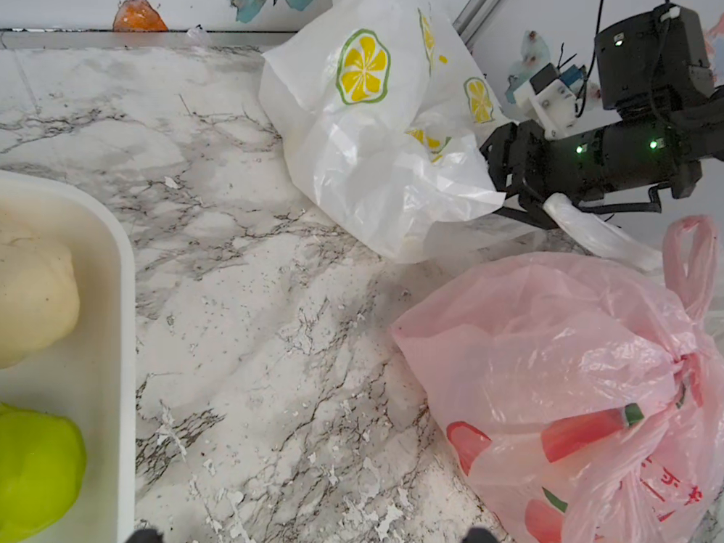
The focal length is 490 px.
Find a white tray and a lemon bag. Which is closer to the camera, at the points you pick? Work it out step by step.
White tray: pixel (120, 294), depth ≈ 27.8 cm
Lemon bag: pixel (362, 144), depth ≈ 42.8 cm
Depths: 27.8 < 42.8
Closer: white tray
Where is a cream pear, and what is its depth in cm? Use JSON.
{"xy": [0, 287], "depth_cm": 25.2}
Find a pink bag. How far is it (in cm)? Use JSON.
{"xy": [573, 369], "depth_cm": 31.5}
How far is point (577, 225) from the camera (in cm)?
39.5
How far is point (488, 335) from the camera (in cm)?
35.5
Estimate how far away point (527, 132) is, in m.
0.426
